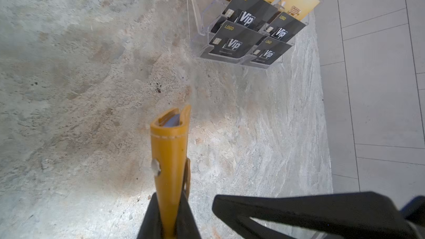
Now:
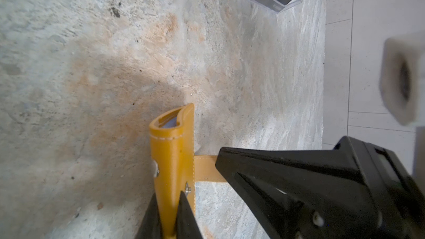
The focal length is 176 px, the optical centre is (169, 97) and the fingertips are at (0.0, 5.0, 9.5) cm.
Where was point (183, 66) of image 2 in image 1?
[195, 114]
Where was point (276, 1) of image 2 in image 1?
[261, 64]
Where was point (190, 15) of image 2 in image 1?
[199, 84]
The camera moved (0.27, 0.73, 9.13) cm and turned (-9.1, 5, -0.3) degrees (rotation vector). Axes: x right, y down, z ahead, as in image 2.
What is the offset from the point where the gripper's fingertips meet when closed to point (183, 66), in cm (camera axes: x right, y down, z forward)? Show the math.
Match in image 1: (195, 114)
Lens distortion: small, but non-square pixels can throw off triangulation
Depth ≈ 13.6 cm
Right of the camera = (x - centre x) × depth / focal length = (183 - 169) × 13.6 / 176 = 1.1 cm
Down from the camera = (y - centre y) × depth / focal length = (66 - 97) × 13.6 / 176 = -2.4 cm
Offset = (right, down, depth) - fingertips = (1.1, -2.4, 13.6) - (0.0, 5.0, 9.5) = (1.1, -7.4, 4.1) cm
Is that point where the fingertips would close? no
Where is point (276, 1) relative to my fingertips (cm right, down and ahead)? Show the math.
Match in image 1: (261, 64)
Lens distortion: small, but non-square pixels can throw off triangulation
Depth ≈ 22.3 cm
Right of the camera ≈ 13.6 cm
Down from the camera ≈ -11.5 cm
Offset = (right, down, depth) - fingertips = (13.6, -11.5, 22.3) - (0.0, 5.0, 9.5) = (13.6, -16.5, 12.8) cm
Is that point where the fingertips would close? no
